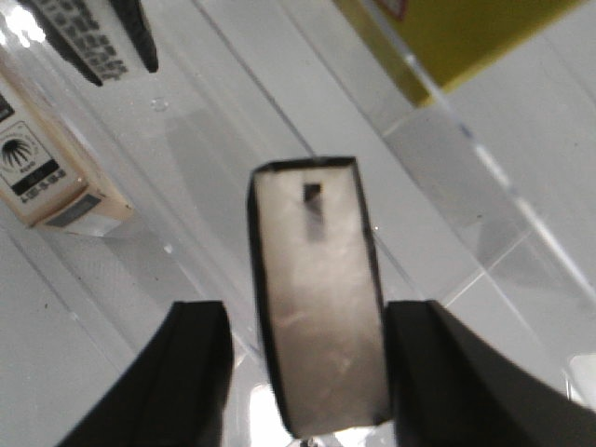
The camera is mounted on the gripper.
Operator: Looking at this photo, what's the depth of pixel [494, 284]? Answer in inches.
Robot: 10.4 inches
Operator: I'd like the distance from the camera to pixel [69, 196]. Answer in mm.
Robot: 146 millimeters
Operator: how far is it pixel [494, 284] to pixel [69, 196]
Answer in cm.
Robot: 22.5 centimeters
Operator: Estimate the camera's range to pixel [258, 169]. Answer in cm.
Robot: 9.3 centimeters
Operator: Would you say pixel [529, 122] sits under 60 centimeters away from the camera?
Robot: yes
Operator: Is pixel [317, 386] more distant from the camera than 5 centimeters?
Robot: yes
